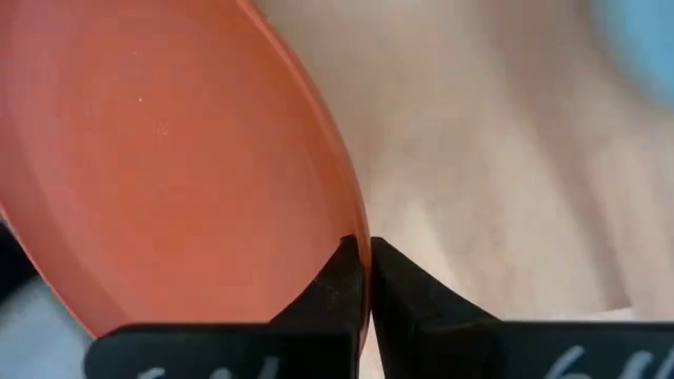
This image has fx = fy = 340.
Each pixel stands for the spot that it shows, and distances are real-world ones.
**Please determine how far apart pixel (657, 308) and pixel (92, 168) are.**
Roughly 331 mm

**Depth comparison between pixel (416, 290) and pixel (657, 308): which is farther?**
Pixel (657, 308)

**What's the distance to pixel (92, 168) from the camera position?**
Roughly 158 mm

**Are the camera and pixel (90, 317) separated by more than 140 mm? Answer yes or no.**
Yes

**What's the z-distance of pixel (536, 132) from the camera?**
Roughly 191 mm

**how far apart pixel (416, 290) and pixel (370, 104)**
Roughly 155 mm

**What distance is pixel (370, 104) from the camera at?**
Roughly 208 mm

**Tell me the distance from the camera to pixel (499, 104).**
Roughly 190 mm

